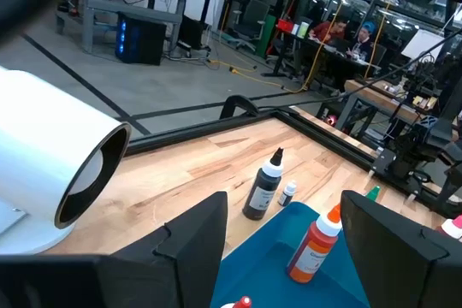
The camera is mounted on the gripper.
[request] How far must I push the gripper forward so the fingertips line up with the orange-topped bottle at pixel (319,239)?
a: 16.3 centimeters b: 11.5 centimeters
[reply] a
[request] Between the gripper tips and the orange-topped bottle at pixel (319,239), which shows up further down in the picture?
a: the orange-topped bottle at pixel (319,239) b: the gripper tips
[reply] a
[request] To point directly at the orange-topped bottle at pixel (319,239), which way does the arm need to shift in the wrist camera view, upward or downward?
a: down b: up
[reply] a
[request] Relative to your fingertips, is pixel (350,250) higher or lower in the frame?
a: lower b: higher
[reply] a
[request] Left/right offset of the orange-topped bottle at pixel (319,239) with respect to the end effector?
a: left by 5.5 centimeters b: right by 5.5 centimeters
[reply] b
